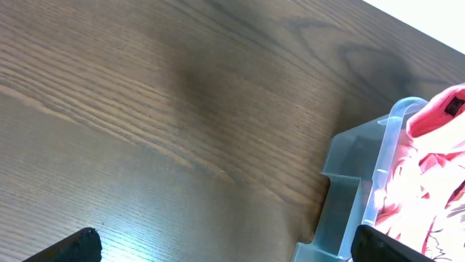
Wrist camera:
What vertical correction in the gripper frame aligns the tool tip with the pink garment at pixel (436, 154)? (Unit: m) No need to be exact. 0.04 m down
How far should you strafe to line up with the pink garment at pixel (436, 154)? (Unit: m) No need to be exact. 0.21 m right
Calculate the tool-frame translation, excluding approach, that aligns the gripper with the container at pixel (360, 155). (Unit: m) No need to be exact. 0.17 m right / 0.08 m down
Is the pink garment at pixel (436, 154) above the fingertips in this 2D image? Yes
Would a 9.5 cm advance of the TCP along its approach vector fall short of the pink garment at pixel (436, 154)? Yes
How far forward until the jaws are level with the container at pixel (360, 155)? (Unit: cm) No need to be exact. 21 cm
